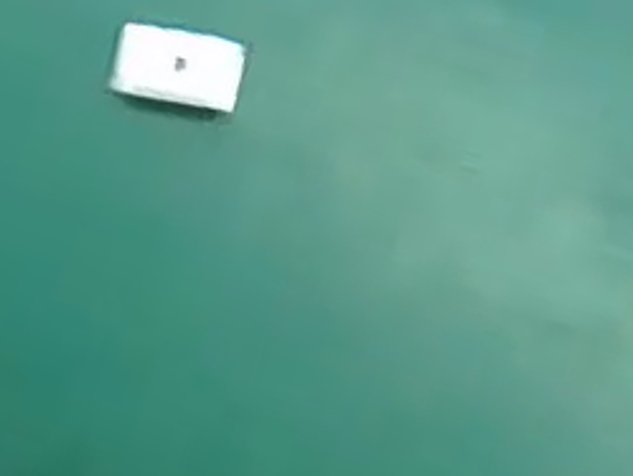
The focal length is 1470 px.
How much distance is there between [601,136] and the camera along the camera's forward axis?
383mm

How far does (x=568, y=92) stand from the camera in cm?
38.9

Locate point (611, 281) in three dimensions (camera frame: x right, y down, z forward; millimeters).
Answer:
(73, 10, 370)

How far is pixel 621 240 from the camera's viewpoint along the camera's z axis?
372mm

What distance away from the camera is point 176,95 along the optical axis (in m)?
0.377

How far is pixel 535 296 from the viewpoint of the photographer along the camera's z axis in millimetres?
369

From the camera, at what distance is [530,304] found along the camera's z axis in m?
0.369

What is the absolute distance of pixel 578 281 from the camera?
14.57 inches

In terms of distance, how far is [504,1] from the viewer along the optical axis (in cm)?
40.3

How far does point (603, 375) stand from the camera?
1.196 feet
